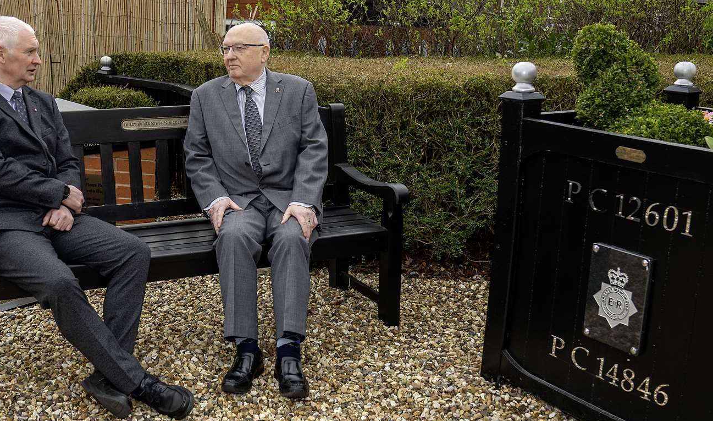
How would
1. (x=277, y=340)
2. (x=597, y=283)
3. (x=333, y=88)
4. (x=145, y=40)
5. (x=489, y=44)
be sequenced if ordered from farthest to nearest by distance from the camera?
(x=145, y=40), (x=489, y=44), (x=333, y=88), (x=277, y=340), (x=597, y=283)

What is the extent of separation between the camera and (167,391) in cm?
320

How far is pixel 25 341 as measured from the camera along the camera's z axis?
3.91m

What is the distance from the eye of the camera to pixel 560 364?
10.6ft

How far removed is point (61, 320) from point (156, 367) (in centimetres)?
64

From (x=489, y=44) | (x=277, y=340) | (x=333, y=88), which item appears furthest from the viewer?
(x=489, y=44)

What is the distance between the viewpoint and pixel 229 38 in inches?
153

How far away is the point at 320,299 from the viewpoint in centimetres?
458

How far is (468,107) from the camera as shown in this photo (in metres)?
4.78

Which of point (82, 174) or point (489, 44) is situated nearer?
point (82, 174)

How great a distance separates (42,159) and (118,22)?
7.35m

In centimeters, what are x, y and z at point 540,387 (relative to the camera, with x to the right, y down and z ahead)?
(78, 76, 334)

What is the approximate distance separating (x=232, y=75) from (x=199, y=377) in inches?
58.3

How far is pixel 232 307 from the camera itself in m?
3.50

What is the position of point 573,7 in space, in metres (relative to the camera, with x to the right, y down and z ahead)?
(2.03, -1.90, 7.34)

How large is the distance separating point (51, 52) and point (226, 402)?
28.1ft

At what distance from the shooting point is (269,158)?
387cm

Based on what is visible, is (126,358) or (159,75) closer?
(126,358)

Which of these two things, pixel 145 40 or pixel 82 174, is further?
pixel 145 40

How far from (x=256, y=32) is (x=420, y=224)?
1.71 meters

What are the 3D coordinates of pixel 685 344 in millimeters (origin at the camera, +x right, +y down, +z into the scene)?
(1165, 473, 2765)

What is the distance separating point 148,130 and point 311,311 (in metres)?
1.32

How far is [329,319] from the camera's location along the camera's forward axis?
429cm
